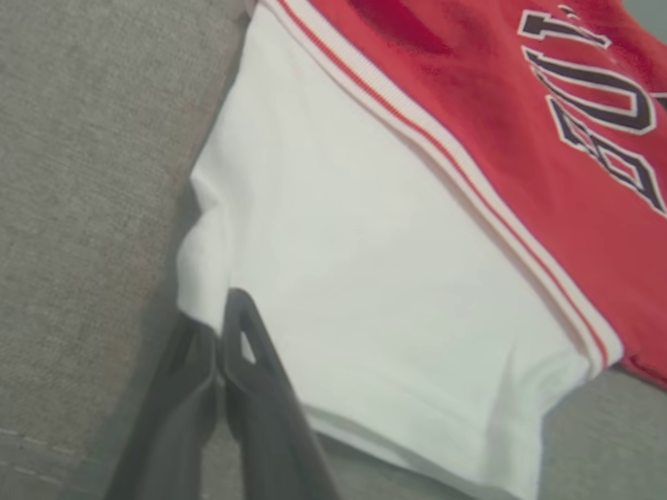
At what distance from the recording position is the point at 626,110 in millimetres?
248

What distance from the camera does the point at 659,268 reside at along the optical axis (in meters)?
0.215

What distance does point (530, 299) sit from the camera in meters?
0.166

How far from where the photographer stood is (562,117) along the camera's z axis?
0.725 ft

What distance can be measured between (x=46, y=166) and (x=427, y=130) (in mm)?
124

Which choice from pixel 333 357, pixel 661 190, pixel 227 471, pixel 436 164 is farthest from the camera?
pixel 661 190

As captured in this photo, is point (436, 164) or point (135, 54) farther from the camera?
point (436, 164)

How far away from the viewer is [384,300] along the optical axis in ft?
0.462

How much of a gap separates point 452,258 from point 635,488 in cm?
9.6

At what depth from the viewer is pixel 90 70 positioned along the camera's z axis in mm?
121

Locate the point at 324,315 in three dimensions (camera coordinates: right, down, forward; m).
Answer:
(-0.003, 0.018, 0.129)

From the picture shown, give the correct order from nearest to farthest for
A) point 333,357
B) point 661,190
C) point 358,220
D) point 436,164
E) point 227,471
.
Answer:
point 227,471, point 333,357, point 358,220, point 436,164, point 661,190

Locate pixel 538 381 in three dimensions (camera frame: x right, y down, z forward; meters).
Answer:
(0.060, 0.039, 0.153)

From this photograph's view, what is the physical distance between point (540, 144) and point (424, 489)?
0.132 metres

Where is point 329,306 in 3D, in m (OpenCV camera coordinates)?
(-0.001, 0.016, 0.131)

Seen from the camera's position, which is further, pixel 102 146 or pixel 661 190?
pixel 661 190

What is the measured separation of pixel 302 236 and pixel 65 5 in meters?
0.097

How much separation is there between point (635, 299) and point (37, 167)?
0.207 m

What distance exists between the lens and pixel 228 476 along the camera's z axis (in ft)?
0.343

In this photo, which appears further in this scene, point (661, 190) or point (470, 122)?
point (661, 190)

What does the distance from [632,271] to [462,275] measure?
0.085 meters

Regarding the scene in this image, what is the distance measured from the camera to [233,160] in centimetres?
12.7

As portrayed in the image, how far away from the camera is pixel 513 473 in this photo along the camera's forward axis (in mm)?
135
